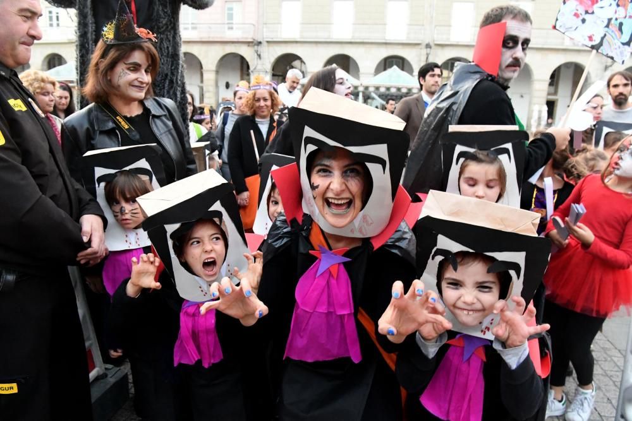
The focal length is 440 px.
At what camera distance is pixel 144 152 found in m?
2.33

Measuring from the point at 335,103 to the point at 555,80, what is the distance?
32.6 m

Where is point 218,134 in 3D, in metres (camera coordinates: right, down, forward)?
(-1.38, -1.08, 6.31)

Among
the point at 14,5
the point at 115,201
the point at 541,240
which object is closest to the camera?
the point at 541,240

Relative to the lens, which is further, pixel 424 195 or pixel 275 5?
pixel 275 5

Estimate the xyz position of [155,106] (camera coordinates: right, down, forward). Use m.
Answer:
(-1.02, -0.66, 2.83)

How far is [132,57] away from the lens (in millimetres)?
2596

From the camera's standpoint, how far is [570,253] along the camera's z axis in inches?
109

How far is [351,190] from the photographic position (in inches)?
66.0

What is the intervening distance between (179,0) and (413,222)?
2.42 metres

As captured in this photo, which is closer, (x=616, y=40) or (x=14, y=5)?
(x=14, y=5)

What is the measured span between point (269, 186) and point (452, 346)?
152cm

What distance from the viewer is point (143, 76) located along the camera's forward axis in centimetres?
264

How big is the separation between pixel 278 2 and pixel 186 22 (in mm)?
5846

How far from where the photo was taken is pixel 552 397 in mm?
2975

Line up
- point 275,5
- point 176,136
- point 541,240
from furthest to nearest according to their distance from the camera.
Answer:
point 275,5
point 176,136
point 541,240

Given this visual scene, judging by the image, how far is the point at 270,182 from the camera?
2.79 meters

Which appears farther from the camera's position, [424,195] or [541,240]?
[424,195]

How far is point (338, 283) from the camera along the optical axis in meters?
1.76

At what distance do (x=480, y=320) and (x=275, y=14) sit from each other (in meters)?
28.8

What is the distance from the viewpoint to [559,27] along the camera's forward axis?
3.02 meters

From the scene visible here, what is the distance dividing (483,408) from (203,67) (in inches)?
1134

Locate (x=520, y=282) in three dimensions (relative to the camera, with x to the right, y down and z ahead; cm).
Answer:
(70, 25, 151)
